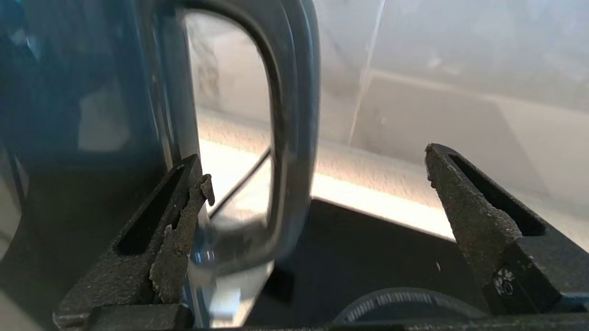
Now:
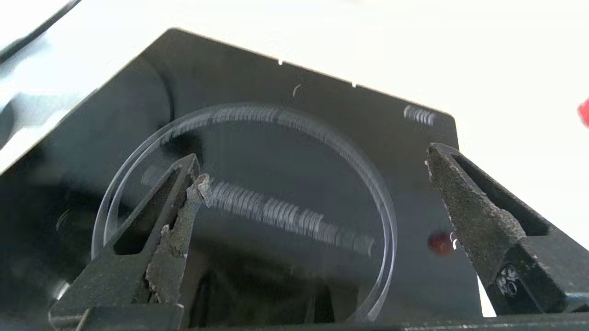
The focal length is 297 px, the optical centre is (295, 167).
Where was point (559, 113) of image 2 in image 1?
out of view
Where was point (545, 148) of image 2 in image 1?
out of view
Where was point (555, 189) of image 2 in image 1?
out of view
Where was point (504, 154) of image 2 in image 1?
out of view
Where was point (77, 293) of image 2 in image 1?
on the gripper
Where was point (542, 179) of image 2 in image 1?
out of view
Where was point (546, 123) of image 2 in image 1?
out of view
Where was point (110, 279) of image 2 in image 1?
on the gripper
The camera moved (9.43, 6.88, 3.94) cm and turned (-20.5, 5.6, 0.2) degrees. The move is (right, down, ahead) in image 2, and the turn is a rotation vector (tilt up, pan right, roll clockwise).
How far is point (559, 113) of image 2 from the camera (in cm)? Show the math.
Same point in image 1: out of view, so can't triangulate
Estimated depth ≈ 29.1 cm
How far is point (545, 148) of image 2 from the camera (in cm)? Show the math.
Same point in image 1: out of view, so can't triangulate
Estimated depth ≈ 26.9 cm
